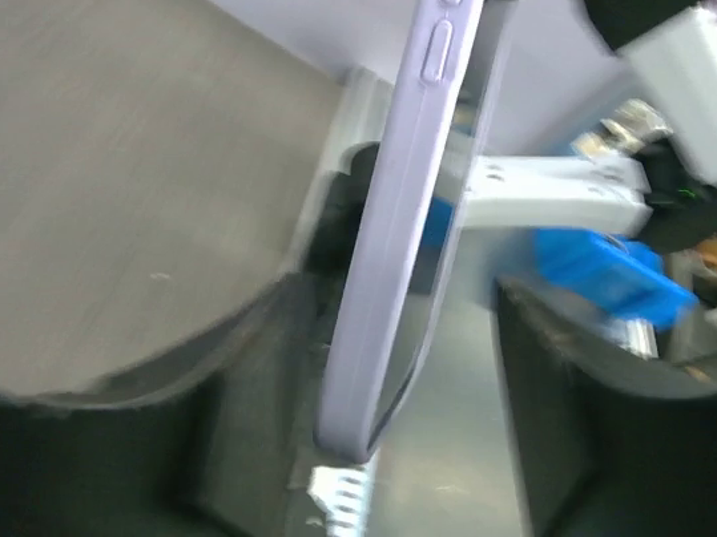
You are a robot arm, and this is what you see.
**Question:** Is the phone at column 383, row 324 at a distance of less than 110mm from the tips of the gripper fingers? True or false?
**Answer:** true

